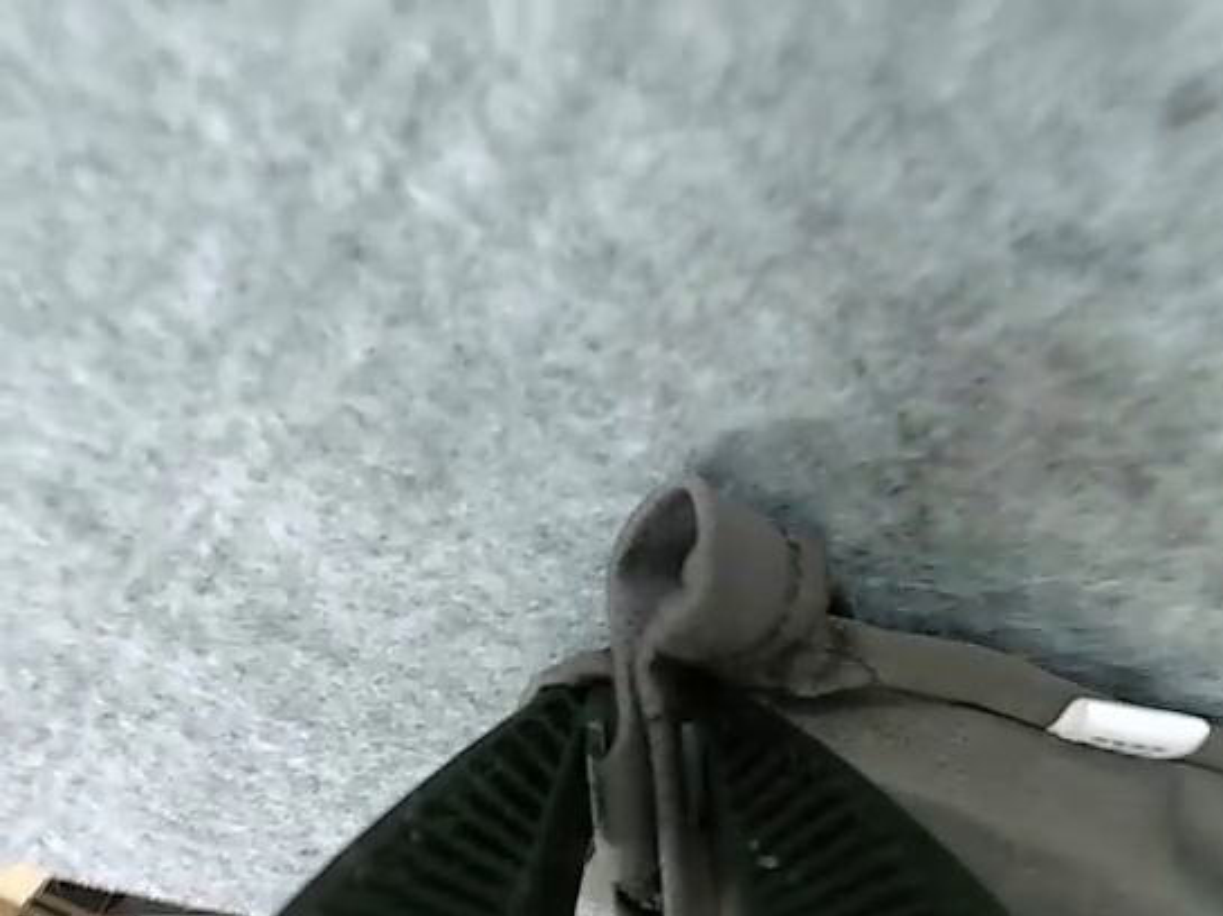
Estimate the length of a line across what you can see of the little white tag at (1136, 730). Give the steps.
Real size ≈ 1.9 cm
Endpoints: (1059, 718), (1203, 741)
Size in pixels = √((1203 − 1059)² + (741 − 718)²) = 146 px
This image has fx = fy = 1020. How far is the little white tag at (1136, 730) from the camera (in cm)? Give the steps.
Distance = focal length × real size ÷ size in pixels = 1020 × 1.9 ÷ 146 = 13.3 cm
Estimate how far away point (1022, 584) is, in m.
0.125
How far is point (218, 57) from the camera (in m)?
0.096
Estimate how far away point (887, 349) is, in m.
0.105
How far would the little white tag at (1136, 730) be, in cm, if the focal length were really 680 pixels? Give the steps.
Distance = focal length × real size ÷ size in pixels = 680 × 1.9 ÷ 146 = 8.8 cm
